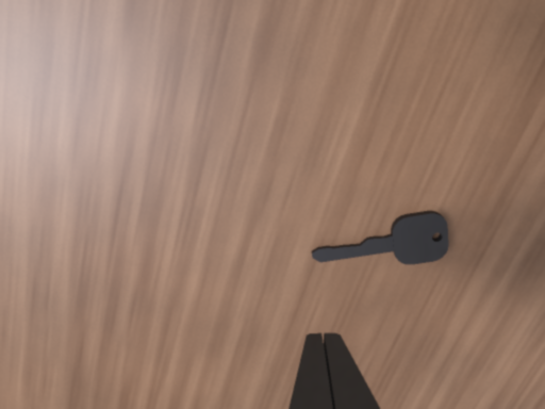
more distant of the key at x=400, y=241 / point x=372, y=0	the key at x=400, y=241
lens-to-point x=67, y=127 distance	15.7 centimetres
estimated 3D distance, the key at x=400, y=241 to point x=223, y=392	11.5 centimetres
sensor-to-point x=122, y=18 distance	14.2 centimetres
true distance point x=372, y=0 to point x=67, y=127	12.0 centimetres
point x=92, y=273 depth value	18.0 centimetres
